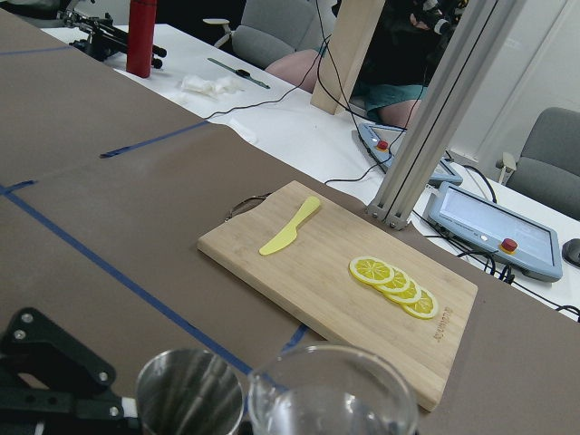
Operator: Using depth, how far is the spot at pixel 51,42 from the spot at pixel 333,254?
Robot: 82.4 cm.
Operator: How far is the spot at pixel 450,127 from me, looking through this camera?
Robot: 58.7 cm.
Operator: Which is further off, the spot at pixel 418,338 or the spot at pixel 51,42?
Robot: The spot at pixel 51,42.
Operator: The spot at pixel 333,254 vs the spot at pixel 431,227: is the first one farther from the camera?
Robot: No.
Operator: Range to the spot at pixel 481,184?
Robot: 119.4 cm.
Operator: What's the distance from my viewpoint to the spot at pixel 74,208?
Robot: 53.5 cm.
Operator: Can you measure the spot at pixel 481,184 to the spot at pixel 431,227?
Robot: 35.4 cm.
